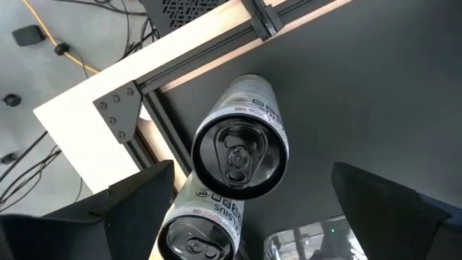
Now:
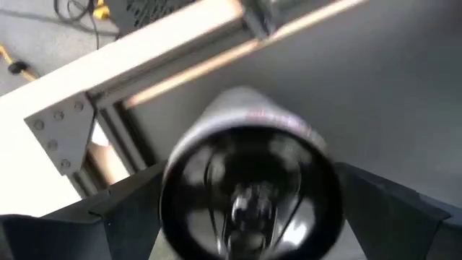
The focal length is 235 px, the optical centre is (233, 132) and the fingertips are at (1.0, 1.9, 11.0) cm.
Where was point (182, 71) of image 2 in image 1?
[206, 64]
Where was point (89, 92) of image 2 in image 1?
[136, 81]
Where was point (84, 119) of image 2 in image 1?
[134, 102]
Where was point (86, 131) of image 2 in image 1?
[136, 111]
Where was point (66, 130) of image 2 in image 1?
[122, 110]
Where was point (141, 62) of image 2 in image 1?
[173, 58]
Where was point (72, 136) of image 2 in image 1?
[126, 115]
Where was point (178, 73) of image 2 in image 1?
[202, 65]
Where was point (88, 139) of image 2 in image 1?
[137, 116]
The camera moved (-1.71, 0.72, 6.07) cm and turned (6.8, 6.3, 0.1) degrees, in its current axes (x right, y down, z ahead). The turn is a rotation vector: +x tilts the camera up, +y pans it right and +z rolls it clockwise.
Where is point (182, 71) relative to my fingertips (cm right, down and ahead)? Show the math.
Same point in image 1: (206, 64)
Lens distortion: small
Corrected for the turn = (206, 64) rotated by (-6.8, -6.3, -0.1) degrees = (180, 92)
Shift in y = 92 − 71 = 21 px
Pixels from centre = 92 − 132 = -40 px
Depth = (focal length × move down − pixels from centre × move ahead) / shift = (235 × 0.72 − (-40) × 6.07) / 21 = (169.2 − (-242.8)) / 21 = 412 / 21 = 19.6 cm
Right of the camera = (x − centre x) × depth / focal length = (182 − 233) × 19.6 / 235 = -4.3 cm
Down from the camera = (y − centre y) × depth / focal length = (71 − 132) × 19.6 / 235 = -5.1 cm
Offset = (right, down, depth) − fingertips = (-4.3, -5.1, 19.6) − (1.0, 1.9, 11.0) = (-5.3, -7.0, 8.6) cm
Between the fingers? no
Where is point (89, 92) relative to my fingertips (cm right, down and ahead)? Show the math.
Same point in image 1: (136, 81)
Lens distortion: small, but the parallax is too slight for a reliable depth
Depth by eye ≈ 19.6 cm
Right of the camera ≈ -12.2 cm
Down from the camera ≈ -3.4 cm
Offset = (right, down, depth) − fingertips = (-12.2, -3.4, 19.6) − (1.0, 1.9, 11.0) = (-13.2, -5.3, 8.6) cm
Between the fingers? no
